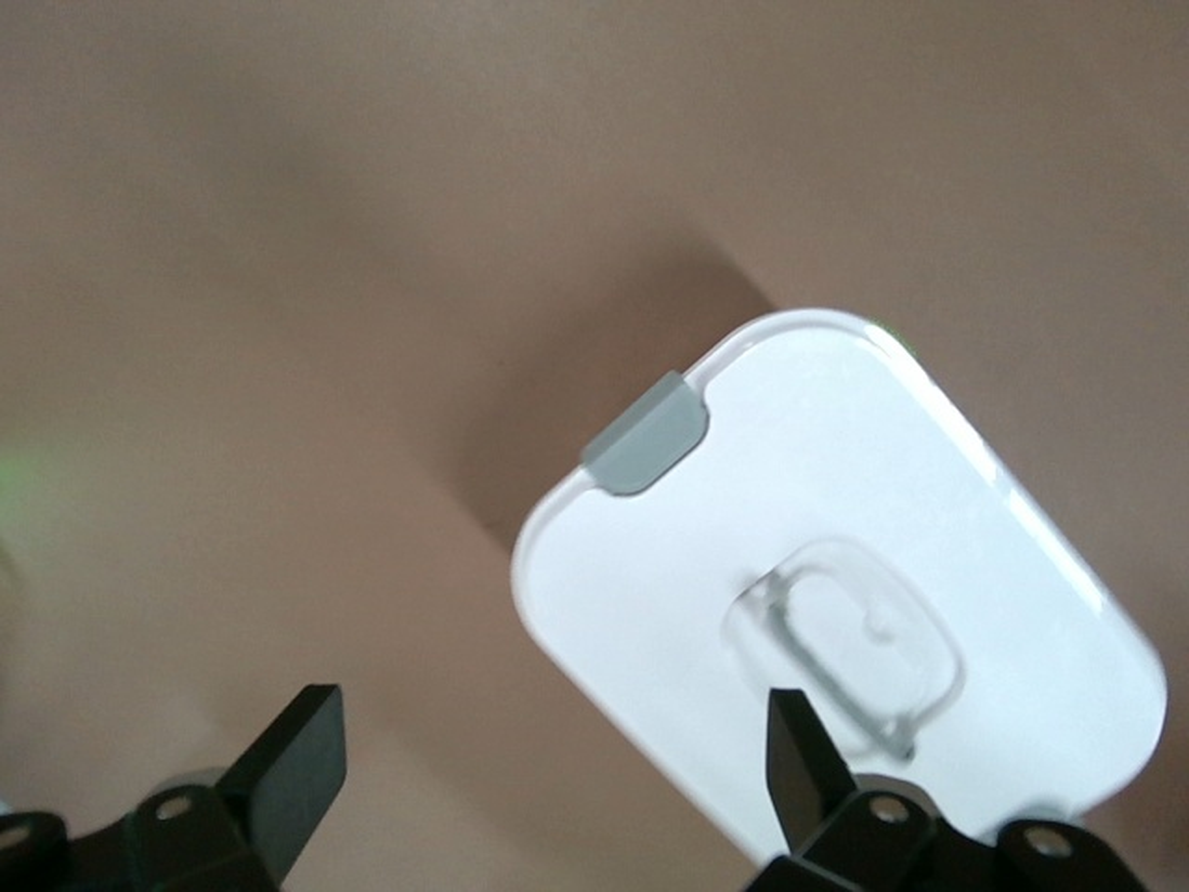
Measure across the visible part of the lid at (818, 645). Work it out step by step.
Real size ≈ 23.8 cm
Endpoints: (667, 776), (1012, 479)
Apparent size = √((1012 - 667)² + (776 - 479)²) = 455 px
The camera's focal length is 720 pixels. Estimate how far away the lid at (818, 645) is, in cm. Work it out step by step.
Depth = focal length · real size / apparent size = 720 · 23.8 / 455 = 37.7 cm
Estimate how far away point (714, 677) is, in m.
0.379
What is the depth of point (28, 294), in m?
0.505
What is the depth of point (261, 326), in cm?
50.2
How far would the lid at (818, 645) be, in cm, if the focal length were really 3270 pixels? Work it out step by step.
Depth = focal length · real size / apparent size = 3270 · 23.8 / 455 = 171.0 cm
